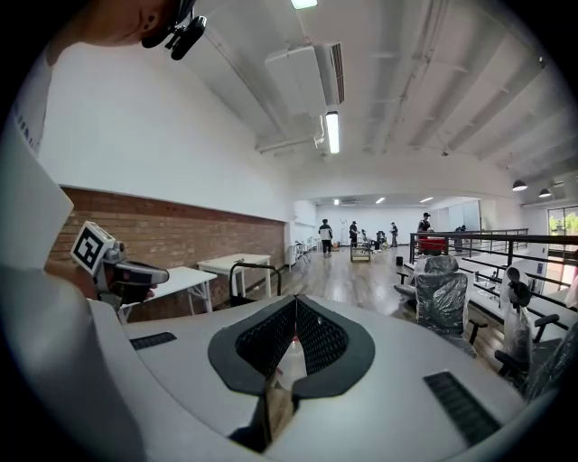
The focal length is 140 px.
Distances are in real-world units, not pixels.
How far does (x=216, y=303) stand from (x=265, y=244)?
5.203 feet

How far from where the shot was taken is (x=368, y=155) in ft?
11.04

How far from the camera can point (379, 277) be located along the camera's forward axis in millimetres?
2736

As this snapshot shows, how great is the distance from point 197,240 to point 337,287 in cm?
243.8

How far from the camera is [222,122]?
149.3cm

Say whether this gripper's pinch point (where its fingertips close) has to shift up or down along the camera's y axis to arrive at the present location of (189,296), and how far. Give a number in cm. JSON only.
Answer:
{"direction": "down", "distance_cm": 63.1}

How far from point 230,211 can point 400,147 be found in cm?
456.4

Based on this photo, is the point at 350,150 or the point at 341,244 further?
the point at 341,244

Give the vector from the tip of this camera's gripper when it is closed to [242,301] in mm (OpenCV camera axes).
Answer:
(-463, 572, 967)

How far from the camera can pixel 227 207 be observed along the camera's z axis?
173.6 centimetres

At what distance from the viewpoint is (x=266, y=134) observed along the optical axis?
7.909ft

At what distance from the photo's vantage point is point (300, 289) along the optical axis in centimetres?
248.0

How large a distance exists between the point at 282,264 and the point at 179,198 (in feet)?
10.37

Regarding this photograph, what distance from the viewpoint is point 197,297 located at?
133.6 centimetres

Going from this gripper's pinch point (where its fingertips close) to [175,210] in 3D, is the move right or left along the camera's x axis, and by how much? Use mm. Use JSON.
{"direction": "left", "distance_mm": 1255}

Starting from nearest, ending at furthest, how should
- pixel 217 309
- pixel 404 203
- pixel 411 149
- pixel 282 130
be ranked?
pixel 217 309
pixel 282 130
pixel 411 149
pixel 404 203

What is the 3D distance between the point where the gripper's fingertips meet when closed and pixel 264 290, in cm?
259.9

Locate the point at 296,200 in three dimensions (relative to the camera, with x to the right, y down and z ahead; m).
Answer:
(0.018, -0.888, 3.993)

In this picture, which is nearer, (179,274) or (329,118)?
(179,274)

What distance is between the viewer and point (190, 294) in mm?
1131

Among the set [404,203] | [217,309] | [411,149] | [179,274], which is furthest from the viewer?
[404,203]

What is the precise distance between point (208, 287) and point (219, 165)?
148.3 cm

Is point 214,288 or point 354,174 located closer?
point 214,288

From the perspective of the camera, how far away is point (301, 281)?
2.88m

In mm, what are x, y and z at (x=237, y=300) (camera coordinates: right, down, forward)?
(-520, 630, 1089)

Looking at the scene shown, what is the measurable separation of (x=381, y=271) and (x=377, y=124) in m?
3.50

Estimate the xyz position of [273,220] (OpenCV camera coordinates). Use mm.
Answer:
(-572, -251, 3375)
